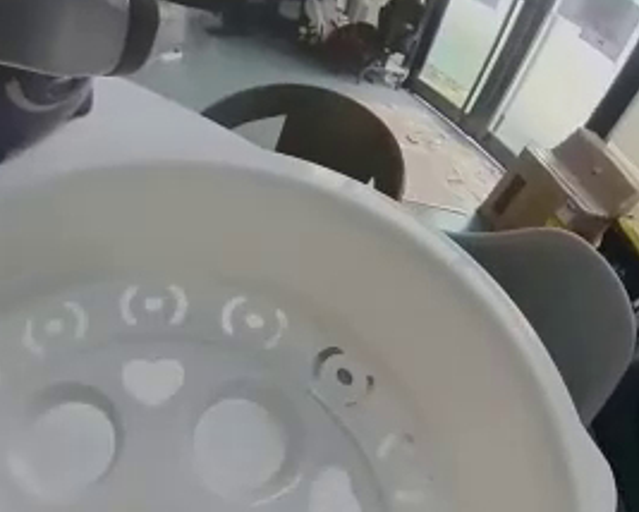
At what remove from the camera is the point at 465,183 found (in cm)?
281.1

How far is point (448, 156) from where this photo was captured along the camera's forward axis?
308.6 cm

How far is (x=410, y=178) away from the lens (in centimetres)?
256.1

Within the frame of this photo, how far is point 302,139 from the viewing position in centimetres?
101.9

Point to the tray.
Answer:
(168, 372)

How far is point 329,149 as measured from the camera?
0.992 m

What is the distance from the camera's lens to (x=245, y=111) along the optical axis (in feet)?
3.216
